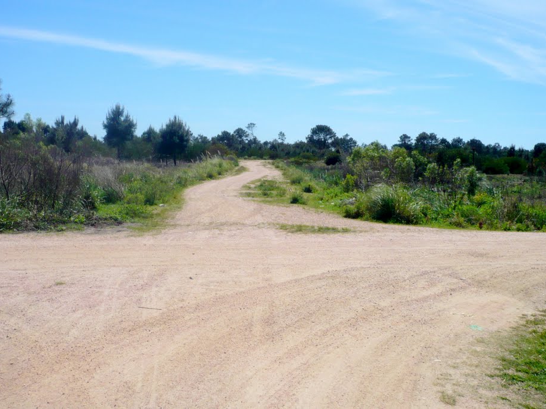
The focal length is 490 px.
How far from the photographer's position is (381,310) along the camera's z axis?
6.74 metres

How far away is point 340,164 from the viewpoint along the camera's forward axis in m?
40.1

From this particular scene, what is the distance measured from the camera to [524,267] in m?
9.10

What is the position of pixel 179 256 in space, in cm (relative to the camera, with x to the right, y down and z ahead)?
(-182, 101, 961)

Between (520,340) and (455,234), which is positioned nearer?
(520,340)

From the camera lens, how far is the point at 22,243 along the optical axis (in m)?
10.7

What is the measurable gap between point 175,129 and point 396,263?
4215cm

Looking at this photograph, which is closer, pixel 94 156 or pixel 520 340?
pixel 520 340

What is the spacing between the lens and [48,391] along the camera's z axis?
14.8 feet

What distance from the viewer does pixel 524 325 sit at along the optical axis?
635 centimetres

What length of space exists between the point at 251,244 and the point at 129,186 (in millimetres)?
10115

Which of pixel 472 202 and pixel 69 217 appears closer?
pixel 69 217

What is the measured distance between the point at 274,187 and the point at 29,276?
18998 millimetres

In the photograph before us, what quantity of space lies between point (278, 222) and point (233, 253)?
4.72m

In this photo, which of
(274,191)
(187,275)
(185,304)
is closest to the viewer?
(185,304)

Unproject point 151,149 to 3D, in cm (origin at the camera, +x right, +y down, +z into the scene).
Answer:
(-1239, -567, 5045)

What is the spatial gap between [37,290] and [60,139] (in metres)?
33.8

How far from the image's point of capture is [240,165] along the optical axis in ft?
167

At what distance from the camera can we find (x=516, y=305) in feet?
23.3

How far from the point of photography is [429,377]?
192 inches

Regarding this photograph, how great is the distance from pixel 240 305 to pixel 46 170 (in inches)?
374

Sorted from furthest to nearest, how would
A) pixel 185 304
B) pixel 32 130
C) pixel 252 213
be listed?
pixel 32 130 > pixel 252 213 > pixel 185 304

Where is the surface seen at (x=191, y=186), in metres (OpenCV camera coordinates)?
(-4.51, -1.01, 27.19)
